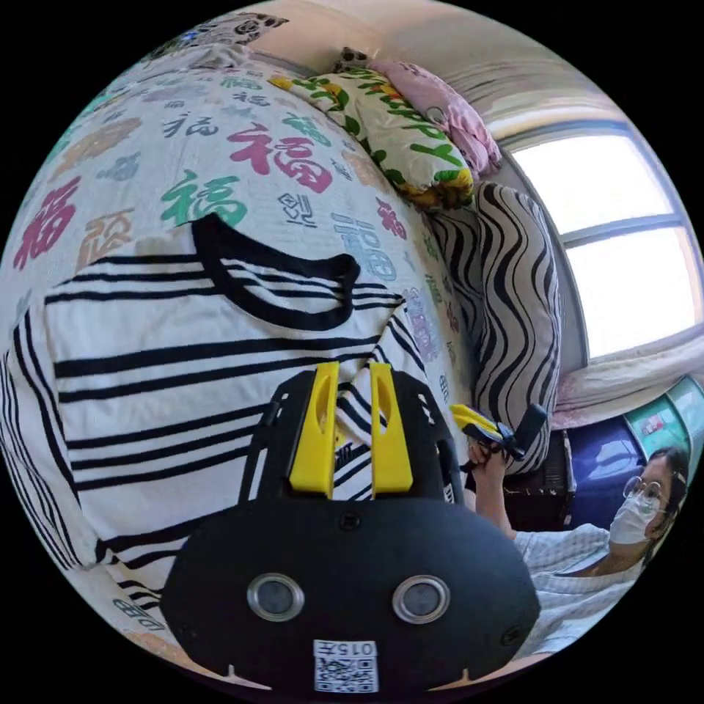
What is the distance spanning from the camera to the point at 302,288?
26.3 cm

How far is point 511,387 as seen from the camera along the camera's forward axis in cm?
59.5

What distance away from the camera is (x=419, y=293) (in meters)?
0.545

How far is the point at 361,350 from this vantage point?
12.42 inches

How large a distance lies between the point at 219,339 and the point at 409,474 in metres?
0.204

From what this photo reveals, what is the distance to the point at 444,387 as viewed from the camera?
55.7cm

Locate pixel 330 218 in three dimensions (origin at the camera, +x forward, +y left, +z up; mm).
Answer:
(339, 50, 270)

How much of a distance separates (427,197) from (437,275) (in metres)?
0.392

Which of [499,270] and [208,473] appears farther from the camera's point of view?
[499,270]

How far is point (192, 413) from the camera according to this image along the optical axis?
0.150 m

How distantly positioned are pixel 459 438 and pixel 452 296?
0.586 meters

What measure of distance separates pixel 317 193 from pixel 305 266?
198 mm

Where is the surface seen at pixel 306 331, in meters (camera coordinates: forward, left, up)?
(0.246, 0.061, 0.034)

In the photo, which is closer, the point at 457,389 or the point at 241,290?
the point at 241,290

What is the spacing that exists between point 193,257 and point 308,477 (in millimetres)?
241

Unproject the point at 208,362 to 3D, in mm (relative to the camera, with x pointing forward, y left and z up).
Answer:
(169, 143, -3)

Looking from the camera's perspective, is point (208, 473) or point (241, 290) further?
point (241, 290)

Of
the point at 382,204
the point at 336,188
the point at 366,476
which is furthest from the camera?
the point at 382,204

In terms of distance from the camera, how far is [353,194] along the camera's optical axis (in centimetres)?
41.9

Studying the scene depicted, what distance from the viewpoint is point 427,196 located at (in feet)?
2.340

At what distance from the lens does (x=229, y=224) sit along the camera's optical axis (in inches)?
7.84

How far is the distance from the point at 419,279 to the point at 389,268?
17.2 cm

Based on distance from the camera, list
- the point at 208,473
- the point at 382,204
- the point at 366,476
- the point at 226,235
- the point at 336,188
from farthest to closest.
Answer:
the point at 382,204
the point at 336,188
the point at 366,476
the point at 226,235
the point at 208,473
